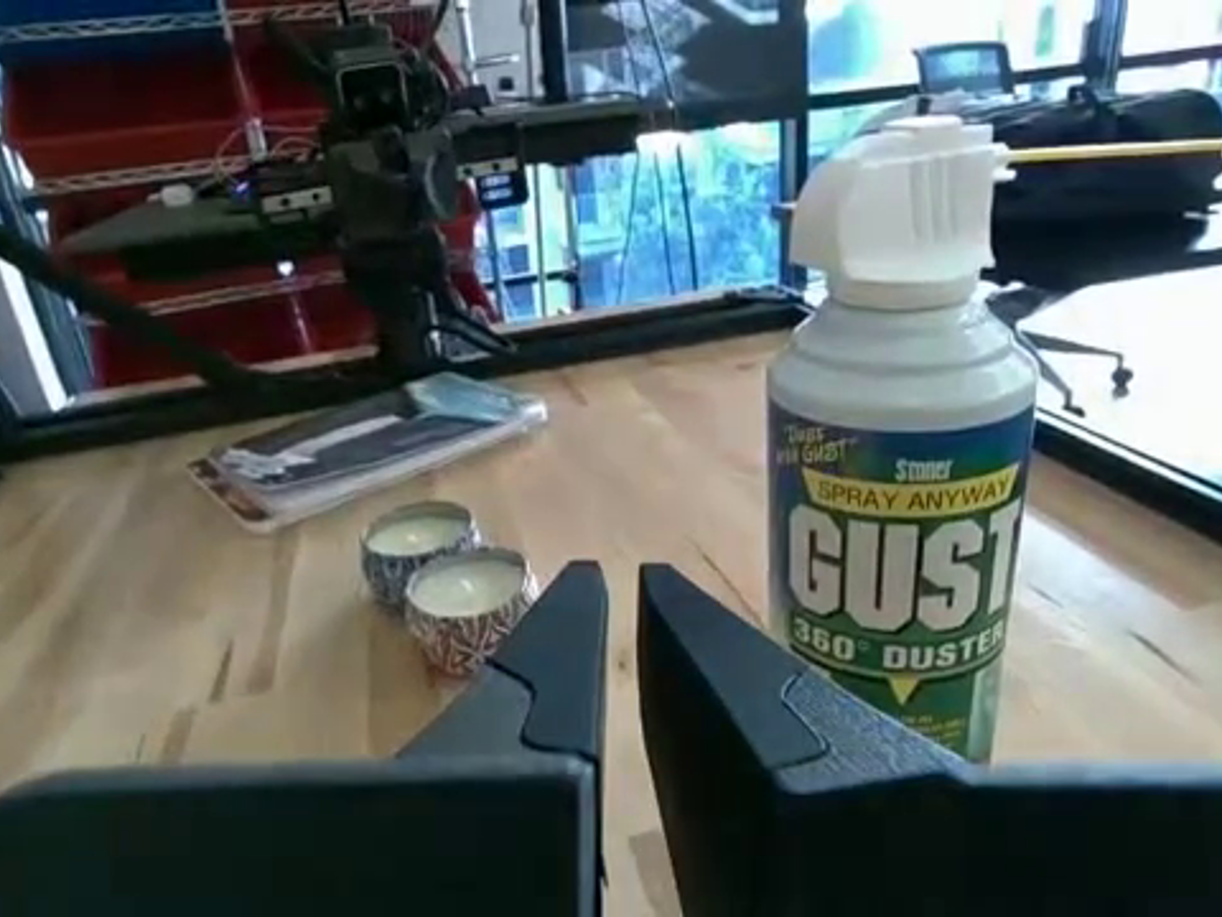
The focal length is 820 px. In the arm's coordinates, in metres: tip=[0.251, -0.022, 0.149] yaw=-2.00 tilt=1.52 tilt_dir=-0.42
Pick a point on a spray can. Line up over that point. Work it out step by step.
Spray can: at (905, 373)
Where the gripper would land: below the picture
Error right in the picture ~ 0.069 m
Error up in the picture ~ 0.090 m
Picture right, in the arm's axes = (cos(yaw), sin(yaw)) = (cos(-2.00), sin(-2.00)) = (-0.416, -0.909)
Picture up, in the arm's axes = (-sin(yaw), cos(yaw)) = (0.909, -0.416)
Move = error right * picture right + error up * picture up = 0.069 * (-0.416, -0.909) + 0.090 * (0.909, -0.416) = (0.053, -0.100) m
Target = tip + move = (0.251, -0.022) + (0.053, -0.100) = (0.304, -0.122) m
Length of the move = sqrt(0.053**2 + (-0.100)**2) = 0.113 m
Lined up already (within 0.02 m)? 0.113 >= 0.02, so no
